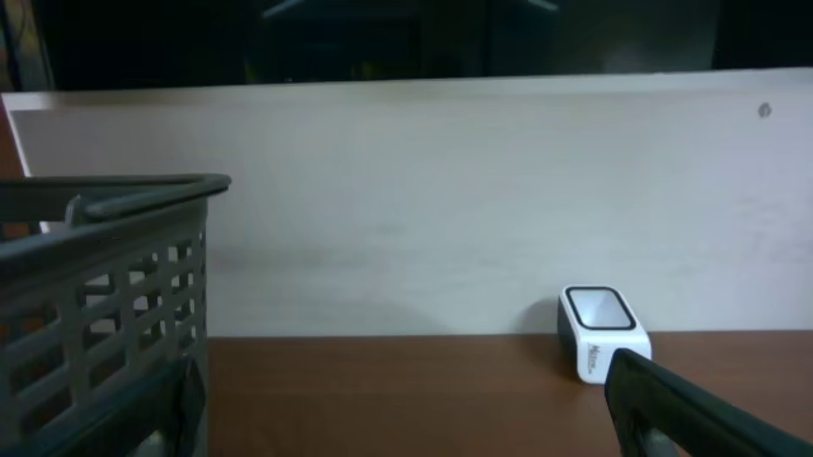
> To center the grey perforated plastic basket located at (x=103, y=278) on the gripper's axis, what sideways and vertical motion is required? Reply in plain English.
The sideways and vertical offset from the gripper's axis to the grey perforated plastic basket located at (x=103, y=278) is 17.1 centimetres left and 5.4 centimetres down.
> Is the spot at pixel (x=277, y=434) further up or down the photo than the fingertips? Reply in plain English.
The spot at pixel (x=277, y=434) is further down in the photo.
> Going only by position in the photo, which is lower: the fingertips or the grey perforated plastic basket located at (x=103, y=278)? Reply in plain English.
In the photo, the fingertips appear lower than the grey perforated plastic basket located at (x=103, y=278).
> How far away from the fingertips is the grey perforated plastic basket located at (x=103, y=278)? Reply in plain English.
The grey perforated plastic basket located at (x=103, y=278) sits 21.7 centimetres from the gripper's fingertips.
